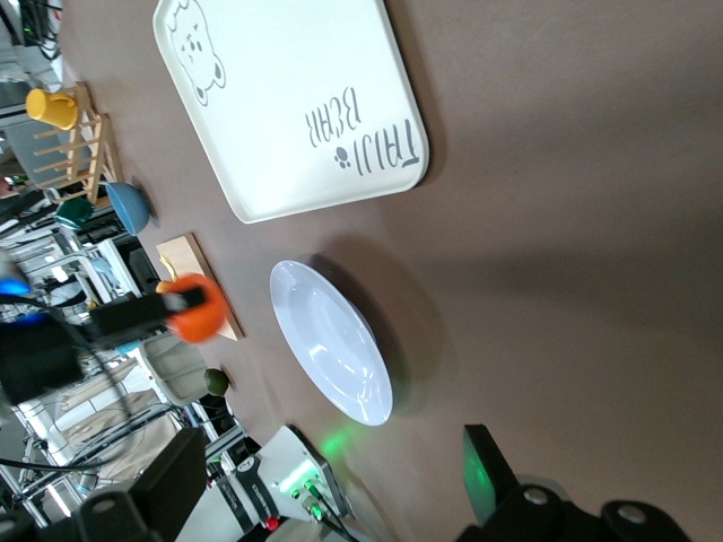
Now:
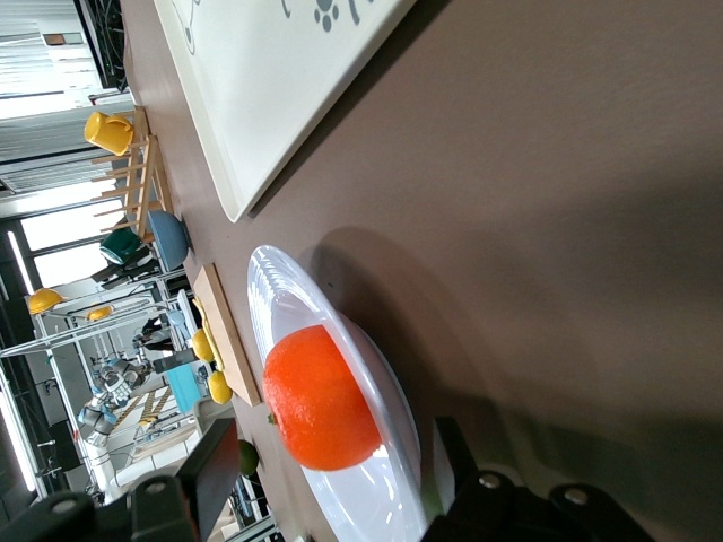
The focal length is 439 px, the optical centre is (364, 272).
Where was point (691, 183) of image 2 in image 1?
[473, 272]
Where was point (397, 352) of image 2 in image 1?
[375, 308]
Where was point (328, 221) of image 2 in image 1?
[332, 242]
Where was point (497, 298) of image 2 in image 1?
[423, 291]
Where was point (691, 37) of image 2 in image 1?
[470, 240]
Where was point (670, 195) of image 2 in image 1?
[469, 273]
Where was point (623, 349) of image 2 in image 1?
[461, 311]
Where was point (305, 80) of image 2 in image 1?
[324, 180]
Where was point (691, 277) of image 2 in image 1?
[475, 294]
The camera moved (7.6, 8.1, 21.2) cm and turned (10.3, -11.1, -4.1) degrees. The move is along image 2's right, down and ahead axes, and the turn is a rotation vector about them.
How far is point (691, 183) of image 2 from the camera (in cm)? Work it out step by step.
In image 1: (473, 272)
Lens distortion: small
With the camera's turn undone = (473, 272) rotated by (-10.3, 11.1, 4.1) degrees = (569, 367)
Shift in y = 367 - 183 = 184 px
Pixels from centre = 367 - 272 = 95 px
Depth = (focal length * move down - pixels from centre * move ahead) / shift = (439 * 8.1 - 95 * 21.2) / 184 = (3555.9 - 2014) / 184 = 1541.9 / 184 = 8.4 cm
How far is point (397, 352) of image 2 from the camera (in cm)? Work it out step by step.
In image 1: (375, 308)
Lens distortion: small
With the camera's turn undone = (375, 308) rotated by (-10.3, 11.1, 4.1) degrees = (458, 396)
Shift in x = 458 - 397 = 61 px
Pixels from centre = 458 - 364 = 94 px
Depth = (focal length * move right - pixels from centre * move ahead) / shift = (439 * 7.6 - 94 * 21.2) / 61 = (3336.4 - 1992.8) / 61 = 1343.6 / 61 = 22.0 cm
